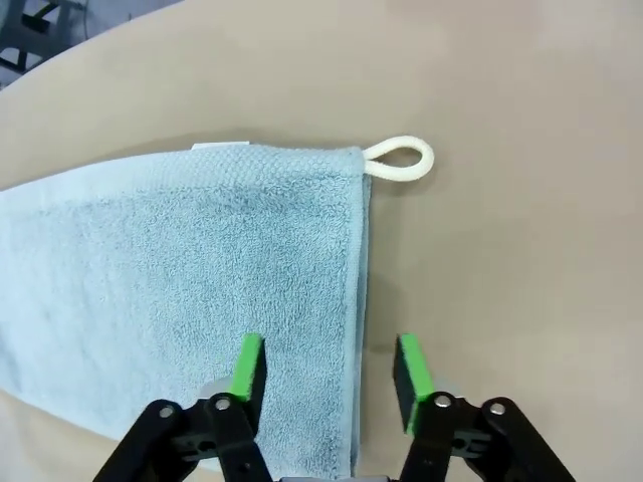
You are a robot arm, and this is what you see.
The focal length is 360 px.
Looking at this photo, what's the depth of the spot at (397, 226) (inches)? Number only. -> 6
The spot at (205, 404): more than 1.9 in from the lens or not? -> yes
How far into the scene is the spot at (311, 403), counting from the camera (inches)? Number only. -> 7
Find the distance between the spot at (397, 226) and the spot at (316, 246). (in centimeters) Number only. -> 4
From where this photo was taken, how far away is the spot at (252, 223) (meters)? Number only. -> 0.17
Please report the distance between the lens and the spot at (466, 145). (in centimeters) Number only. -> 15
